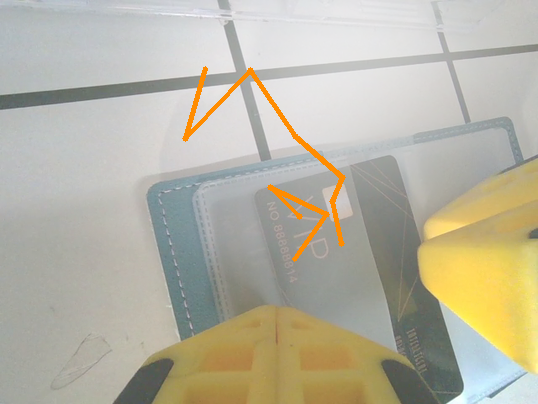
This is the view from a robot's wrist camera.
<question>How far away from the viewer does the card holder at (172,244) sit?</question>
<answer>9.5 cm.</answer>
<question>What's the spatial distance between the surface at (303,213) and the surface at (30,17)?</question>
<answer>9.5 cm.</answer>
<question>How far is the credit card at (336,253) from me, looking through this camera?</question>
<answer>10.5 cm.</answer>
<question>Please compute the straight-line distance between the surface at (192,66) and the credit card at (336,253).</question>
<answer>7.5 cm.</answer>
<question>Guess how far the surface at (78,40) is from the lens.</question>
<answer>9.5 cm.</answer>
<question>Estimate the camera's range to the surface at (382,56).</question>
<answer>13.5 cm.</answer>
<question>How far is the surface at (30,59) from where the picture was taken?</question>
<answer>9.0 cm.</answer>
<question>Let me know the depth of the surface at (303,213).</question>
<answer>10.4 cm.</answer>
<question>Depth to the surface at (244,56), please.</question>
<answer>11.3 cm.</answer>
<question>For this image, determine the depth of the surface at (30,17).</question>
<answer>9.2 cm.</answer>
